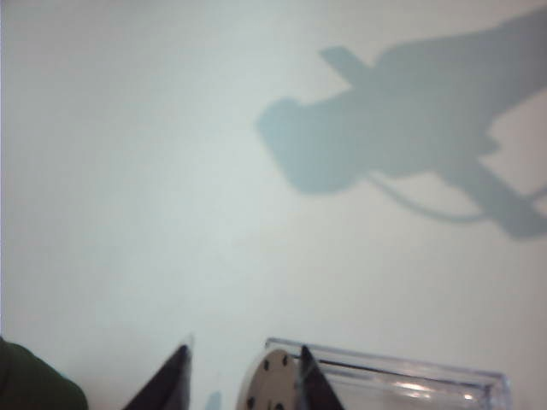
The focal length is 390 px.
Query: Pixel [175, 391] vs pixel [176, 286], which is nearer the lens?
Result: Pixel [175, 391].
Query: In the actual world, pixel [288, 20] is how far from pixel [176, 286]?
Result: 24.9 centimetres.
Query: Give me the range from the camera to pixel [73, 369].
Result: 16.3 centimetres.
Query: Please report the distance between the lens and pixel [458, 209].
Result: 18.4 centimetres.
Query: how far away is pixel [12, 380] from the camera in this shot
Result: 11.3 centimetres.
